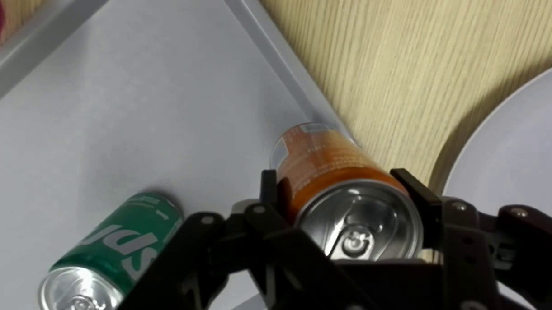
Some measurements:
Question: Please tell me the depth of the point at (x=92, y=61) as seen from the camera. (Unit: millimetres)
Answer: Roughly 256 mm.

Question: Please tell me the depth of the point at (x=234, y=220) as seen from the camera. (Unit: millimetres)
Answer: Roughly 120 mm.

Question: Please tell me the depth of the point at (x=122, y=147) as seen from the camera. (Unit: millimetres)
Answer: Roughly 274 mm.

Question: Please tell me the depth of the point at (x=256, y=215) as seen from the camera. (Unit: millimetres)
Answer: Roughly 117 mm.

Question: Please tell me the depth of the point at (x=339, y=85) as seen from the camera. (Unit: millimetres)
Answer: Roughly 256 mm.

